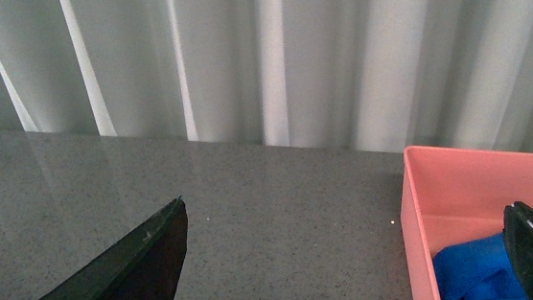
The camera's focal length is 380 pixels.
Q1. The blue towel at (485, 293) closer than 20 cm to the fingertips? Write 1 for yes and 0 for no.
A1. 0

